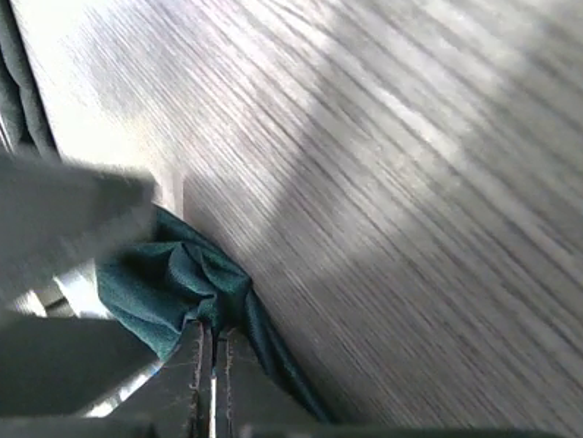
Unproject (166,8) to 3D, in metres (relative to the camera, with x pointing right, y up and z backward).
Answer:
(-0.024, 0.039, -0.109)

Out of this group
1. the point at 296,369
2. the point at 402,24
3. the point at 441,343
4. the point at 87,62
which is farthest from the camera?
the point at 87,62

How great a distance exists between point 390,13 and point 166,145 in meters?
0.091

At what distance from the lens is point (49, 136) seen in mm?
281

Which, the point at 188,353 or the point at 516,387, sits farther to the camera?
the point at 188,353

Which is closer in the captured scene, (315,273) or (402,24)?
(402,24)

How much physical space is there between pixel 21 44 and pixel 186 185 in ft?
0.458

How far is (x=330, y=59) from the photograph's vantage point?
7.6 cm

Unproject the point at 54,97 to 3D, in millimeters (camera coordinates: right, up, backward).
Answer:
(-98, 51, -233)

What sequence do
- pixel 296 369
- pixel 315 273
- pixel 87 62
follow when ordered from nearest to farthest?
pixel 315 273
pixel 296 369
pixel 87 62

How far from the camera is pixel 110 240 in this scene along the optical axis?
0.360ft

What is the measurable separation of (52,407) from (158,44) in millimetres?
114

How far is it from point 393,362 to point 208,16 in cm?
6.6

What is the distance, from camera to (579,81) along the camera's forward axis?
51 mm

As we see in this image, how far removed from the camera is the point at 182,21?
10.6cm

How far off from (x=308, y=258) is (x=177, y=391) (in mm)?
34

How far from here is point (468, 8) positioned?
57mm

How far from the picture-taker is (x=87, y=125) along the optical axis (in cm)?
20.7

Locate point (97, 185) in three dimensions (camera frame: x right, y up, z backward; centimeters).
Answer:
(-3.9, 0.7, -11.3)

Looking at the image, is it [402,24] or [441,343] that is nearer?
[402,24]

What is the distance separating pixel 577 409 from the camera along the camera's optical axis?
6.8cm

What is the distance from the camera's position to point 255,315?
0.138 metres
